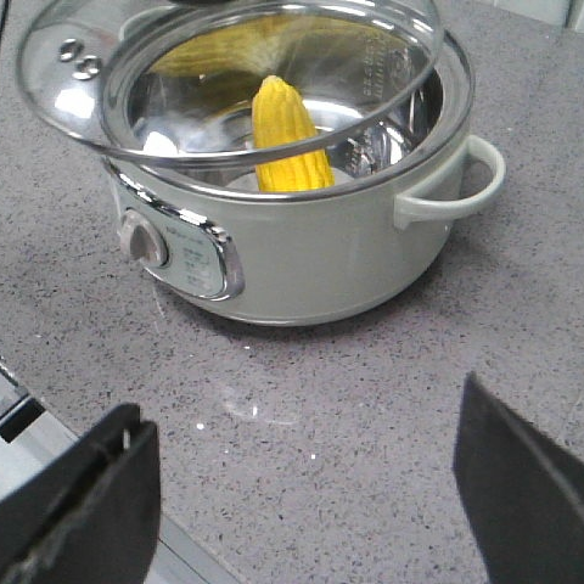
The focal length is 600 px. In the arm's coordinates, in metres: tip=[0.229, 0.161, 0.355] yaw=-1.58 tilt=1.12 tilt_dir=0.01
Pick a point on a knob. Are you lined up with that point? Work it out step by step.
Knob: pixel (142, 243)
Spot straight below the gripper: below the picture
Gap right in the picture ≈ -0.101 m
Gap up in the picture ≈ 0.208 m
Picture right, in the arm's axes = (cos(yaw), sin(yaw)) = (cos(-1.58), sin(-1.58)) = (-0.009, -1.000)
Picture up, in the arm's axes = (-sin(yaw), cos(yaw)) = (1.000, -0.009)
Move = gap right × picture right + gap up × picture up = -0.101 × (-0.009, -1.000) + 0.208 × (1.000, -0.009) = (0.209, 0.099) m
Target = tip + move = (0.229, 0.161) + (0.209, 0.099) = (0.438, 0.260) m
Distance to move = √(0.209² + 0.099²) = 0.231 m
Lined up (within 0.02 m)? 0.231 ≥ 0.02, so no
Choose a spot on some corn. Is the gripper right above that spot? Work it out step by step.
Corn: pixel (280, 116)
Spot straight below the gripper: below the picture
Gap right in the picture ≈ -0.018 m
Gap up in the picture ≈ 0.322 m
Picture right, in the arm's axes = (cos(yaw), sin(yaw)) = (cos(-1.58), sin(-1.58)) = (-0.009, -1.000)
Picture up, in the arm's axes = (-sin(yaw), cos(yaw)) = (1.000, -0.009)
Move = gap right × picture right + gap up × picture up = -0.018 × (-0.009, -1.000) + 0.322 × (1.000, -0.009) = (0.322, 0.015) m
Target = tip + move = (0.229, 0.161) + (0.322, 0.015) = (0.551, 0.176) m
Distance to move = √(0.322² + 0.015²) = 0.322 m
Lined up (within 0.02 m)? 0.322 ≥ 0.02, so no
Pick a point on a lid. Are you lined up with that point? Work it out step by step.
Lid: pixel (151, 82)
Spot straight below the gripper: below the picture
Gap right in the picture ≈ -0.105 m
Gap up in the picture ≈ 0.329 m
Picture right, in the arm's axes = (cos(yaw), sin(yaw)) = (cos(-1.58), sin(-1.58)) = (-0.009, -1.000)
Picture up, in the arm's axes = (-sin(yaw), cos(yaw)) = (1.000, -0.009)
Move = gap right × picture right + gap up × picture up = -0.105 × (-0.009, -1.000) + 0.329 × (1.000, -0.009) = (0.330, 0.102) m
Target = tip + move = (0.229, 0.161) + (0.330, 0.102) = (0.559, 0.263) m
Distance to move = √(0.330² + 0.102²) = 0.345 m
Lined up (within 0.02 m)? 0.345 ≥ 0.02, so no
